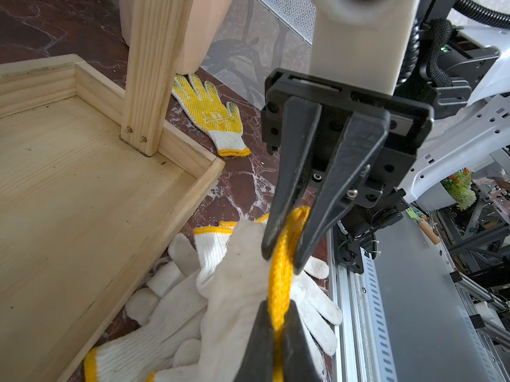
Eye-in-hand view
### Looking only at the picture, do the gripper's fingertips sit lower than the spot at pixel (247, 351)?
no

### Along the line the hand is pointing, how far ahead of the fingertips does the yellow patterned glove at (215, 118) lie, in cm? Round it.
41

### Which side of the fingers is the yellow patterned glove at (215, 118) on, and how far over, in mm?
left by 135

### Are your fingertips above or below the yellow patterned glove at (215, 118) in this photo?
below

